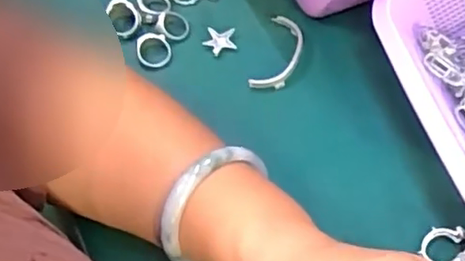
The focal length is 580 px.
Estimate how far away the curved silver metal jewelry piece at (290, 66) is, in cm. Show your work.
Edges: (292, 19), (263, 91)
Physical span: about 5.5 cm
Span in the image = sqrt((292 - 263)^2 + (91 - 19)^2) = 78 px
Depth = focal length * physical span / span in the image = 580 * 5.5 / 78 = 40.9 cm
